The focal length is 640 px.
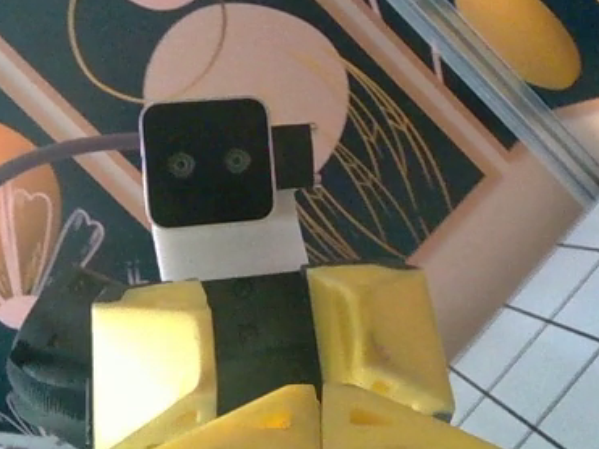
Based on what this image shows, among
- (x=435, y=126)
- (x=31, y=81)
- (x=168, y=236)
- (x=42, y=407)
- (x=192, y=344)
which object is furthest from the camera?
(x=435, y=126)

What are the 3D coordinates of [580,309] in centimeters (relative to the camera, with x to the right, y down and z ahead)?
(28.3, 8.5, 64.3)

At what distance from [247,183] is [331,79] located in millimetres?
617

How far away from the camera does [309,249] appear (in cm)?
80.4

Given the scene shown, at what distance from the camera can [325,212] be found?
2.643 feet

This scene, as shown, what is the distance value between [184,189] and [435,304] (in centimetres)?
66.3

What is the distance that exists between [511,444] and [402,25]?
51.1 centimetres

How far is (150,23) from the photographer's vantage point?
2.519 feet

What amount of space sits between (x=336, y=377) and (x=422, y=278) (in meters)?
0.033

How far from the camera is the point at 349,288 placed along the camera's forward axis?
0.447 feet

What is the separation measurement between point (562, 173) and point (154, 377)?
80.2 centimetres

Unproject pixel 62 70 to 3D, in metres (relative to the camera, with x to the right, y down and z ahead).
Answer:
(-0.285, -0.185, 0.756)

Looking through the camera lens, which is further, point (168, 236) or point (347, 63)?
point (347, 63)

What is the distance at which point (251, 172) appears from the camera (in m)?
0.210

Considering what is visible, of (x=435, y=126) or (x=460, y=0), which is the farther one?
(x=435, y=126)

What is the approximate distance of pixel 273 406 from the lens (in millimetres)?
84

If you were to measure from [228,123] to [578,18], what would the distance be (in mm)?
532

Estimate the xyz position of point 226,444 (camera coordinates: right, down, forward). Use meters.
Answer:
(-0.008, 0.025, 0.074)

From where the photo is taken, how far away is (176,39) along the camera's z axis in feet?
2.537

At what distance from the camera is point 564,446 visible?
1.709ft

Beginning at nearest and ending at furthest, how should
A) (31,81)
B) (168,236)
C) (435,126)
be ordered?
(168,236)
(31,81)
(435,126)

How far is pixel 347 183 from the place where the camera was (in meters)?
0.808

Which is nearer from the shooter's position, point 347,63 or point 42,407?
point 42,407
